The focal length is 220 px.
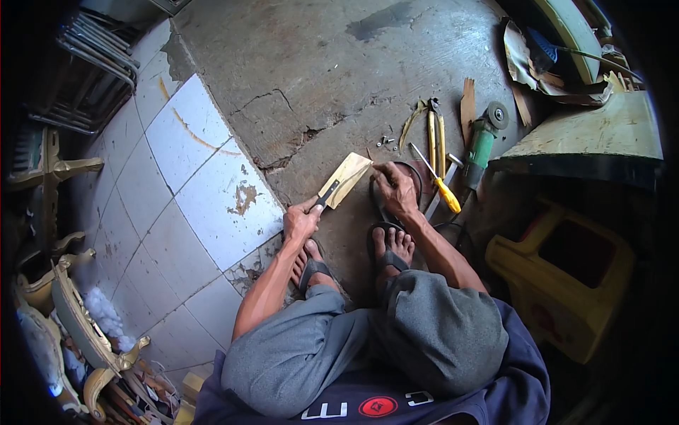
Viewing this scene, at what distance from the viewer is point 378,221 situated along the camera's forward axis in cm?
57.4

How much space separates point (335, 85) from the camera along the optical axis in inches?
19.30

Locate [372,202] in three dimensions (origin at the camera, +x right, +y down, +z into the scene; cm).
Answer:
(9.3, -3.9, 56.3)

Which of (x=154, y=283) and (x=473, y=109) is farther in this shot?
(x=154, y=283)

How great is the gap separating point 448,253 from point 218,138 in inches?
25.08

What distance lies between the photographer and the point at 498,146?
1.659 ft

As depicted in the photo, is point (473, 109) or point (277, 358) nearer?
point (277, 358)

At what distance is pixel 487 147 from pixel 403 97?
26.2 cm

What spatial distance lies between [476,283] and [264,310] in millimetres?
410

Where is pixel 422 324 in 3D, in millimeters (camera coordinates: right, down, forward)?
(96, 119, 208)

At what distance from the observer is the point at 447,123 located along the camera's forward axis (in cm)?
49.9

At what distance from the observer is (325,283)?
0.549 metres

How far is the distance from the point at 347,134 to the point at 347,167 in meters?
0.088

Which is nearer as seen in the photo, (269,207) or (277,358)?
(277,358)

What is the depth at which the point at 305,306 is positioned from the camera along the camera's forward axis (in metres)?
0.382

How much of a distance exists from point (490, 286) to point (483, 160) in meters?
0.407

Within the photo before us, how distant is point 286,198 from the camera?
567 millimetres

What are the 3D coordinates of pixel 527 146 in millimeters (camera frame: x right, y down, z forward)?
(498, -185, 379)

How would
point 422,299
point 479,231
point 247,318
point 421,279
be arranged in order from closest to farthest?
point 422,299, point 421,279, point 247,318, point 479,231

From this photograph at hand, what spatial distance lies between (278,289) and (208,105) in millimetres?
547

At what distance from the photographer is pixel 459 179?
0.522 metres

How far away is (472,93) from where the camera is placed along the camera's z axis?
45.2 cm

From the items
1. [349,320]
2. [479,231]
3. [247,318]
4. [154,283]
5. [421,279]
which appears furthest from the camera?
[154,283]
